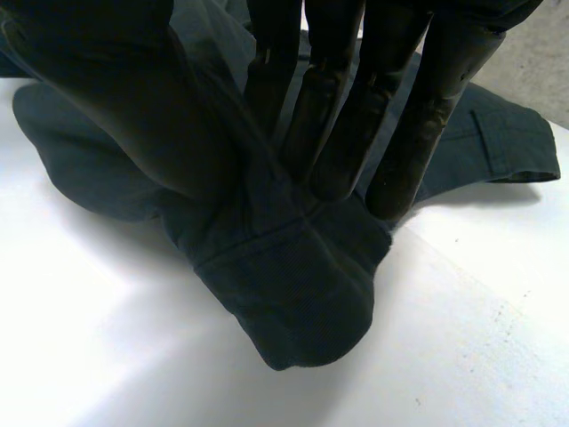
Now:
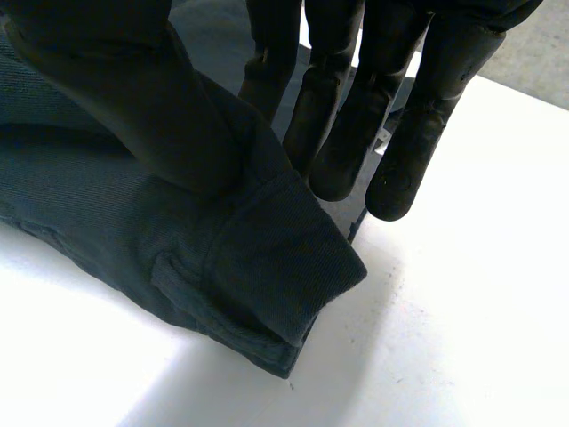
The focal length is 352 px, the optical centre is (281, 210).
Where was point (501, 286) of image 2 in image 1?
out of view
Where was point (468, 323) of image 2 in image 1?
out of view
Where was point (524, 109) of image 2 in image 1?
out of view
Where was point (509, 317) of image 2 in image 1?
out of view
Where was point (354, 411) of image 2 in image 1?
out of view
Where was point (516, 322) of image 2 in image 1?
out of view
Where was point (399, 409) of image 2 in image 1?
out of view
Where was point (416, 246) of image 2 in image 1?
[521, 290]
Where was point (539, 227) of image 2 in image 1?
out of view
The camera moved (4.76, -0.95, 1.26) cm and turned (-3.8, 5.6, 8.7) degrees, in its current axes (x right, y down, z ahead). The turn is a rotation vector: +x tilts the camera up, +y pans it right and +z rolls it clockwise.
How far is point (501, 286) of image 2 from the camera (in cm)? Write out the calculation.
In image 1: out of view, so can't triangulate
Depth by eye ≈ 20.9 cm
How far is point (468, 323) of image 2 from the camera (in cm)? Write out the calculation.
In image 1: out of view, so can't triangulate
Depth by eye ≈ 18.2 cm
